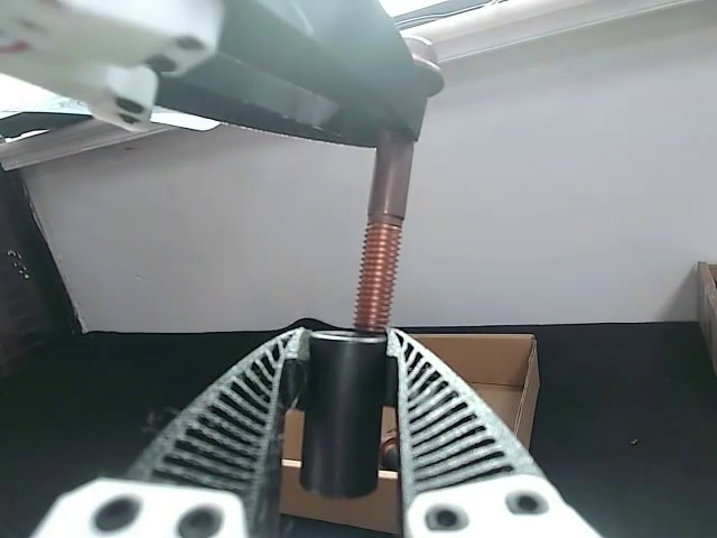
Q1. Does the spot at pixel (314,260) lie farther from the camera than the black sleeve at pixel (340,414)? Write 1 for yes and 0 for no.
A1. 1

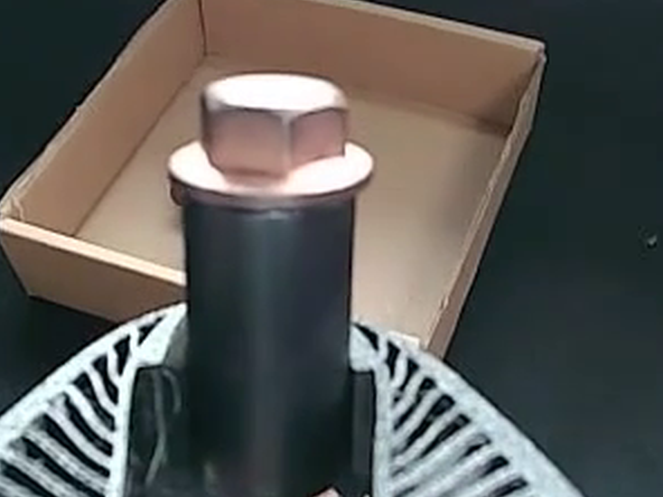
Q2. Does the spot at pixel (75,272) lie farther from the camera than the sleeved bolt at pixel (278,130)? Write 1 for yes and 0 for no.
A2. 1

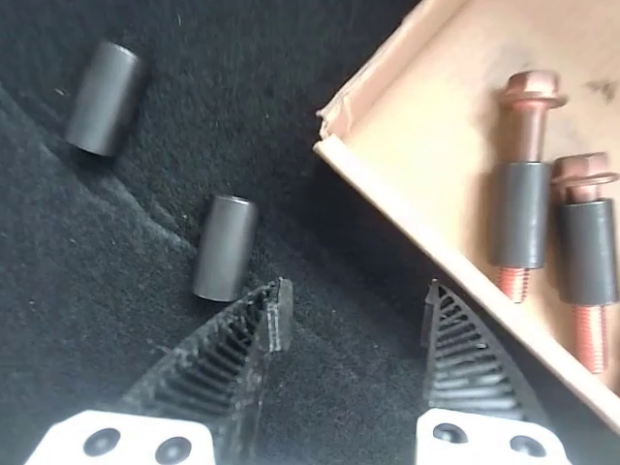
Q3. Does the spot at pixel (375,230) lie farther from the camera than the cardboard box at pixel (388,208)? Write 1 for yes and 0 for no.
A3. 1

